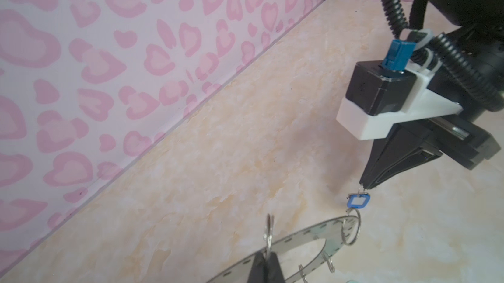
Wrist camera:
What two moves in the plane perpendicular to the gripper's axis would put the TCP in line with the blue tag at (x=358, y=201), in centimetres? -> right by 12 and down by 8
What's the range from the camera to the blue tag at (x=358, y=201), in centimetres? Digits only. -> 25
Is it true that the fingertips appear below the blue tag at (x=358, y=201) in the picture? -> yes
